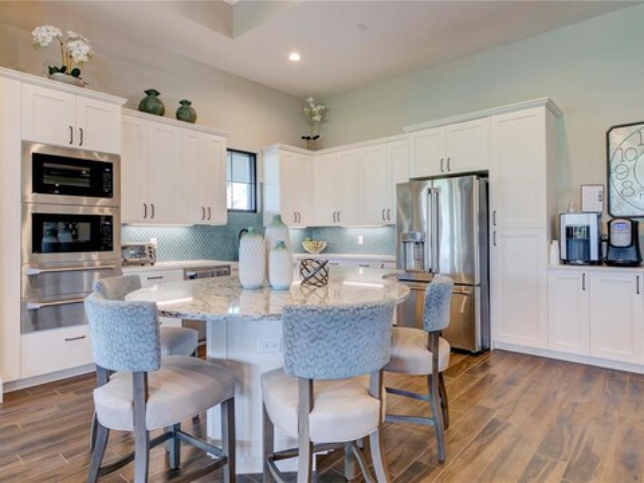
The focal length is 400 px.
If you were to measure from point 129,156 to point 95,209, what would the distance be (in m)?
0.74

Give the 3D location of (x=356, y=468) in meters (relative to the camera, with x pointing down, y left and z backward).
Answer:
(1.13, -0.17, -2.01)

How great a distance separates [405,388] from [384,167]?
9.74 ft

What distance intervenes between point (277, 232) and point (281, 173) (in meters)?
3.30

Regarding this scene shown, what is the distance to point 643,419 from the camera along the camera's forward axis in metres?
2.55

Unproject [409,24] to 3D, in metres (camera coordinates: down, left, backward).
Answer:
(-2.16, -0.88, -4.02)

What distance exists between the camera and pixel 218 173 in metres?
4.75

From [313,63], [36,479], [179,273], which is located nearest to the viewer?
[36,479]

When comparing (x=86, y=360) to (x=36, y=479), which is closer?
(x=36, y=479)

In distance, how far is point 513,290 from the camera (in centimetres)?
403

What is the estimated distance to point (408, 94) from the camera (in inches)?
212

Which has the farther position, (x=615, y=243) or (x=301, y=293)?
(x=615, y=243)

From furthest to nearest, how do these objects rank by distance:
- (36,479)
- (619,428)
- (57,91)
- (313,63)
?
1. (313,63)
2. (57,91)
3. (619,428)
4. (36,479)

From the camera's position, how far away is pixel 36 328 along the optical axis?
3122mm

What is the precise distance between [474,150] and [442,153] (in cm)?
34

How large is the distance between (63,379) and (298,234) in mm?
3578

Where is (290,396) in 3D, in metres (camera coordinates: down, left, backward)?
(0.60, 0.12, -1.55)

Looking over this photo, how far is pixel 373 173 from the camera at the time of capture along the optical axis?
17.3 ft

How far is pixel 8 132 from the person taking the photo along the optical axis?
300 cm

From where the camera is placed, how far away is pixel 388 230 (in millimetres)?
5507

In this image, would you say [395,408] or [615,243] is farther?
[615,243]

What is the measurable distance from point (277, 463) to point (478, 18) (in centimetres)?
417

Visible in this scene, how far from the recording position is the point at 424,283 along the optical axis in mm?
4309
